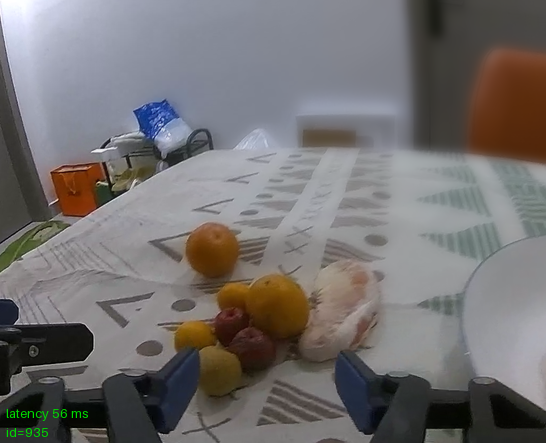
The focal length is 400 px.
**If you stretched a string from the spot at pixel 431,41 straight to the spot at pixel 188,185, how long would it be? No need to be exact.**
Roughly 1.39 meters

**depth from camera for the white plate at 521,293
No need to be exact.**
Roughly 0.20 meters

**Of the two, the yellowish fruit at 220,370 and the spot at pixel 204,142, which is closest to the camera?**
The yellowish fruit at 220,370

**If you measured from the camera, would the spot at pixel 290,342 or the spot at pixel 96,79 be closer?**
The spot at pixel 290,342

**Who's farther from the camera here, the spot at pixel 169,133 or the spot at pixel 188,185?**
The spot at pixel 169,133

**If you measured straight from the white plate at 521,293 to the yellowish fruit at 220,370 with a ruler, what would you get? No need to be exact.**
Roughly 0.18 meters

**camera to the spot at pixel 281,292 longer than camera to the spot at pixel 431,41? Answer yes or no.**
No

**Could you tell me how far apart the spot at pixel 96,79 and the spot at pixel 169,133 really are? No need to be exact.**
Roughly 0.71 meters

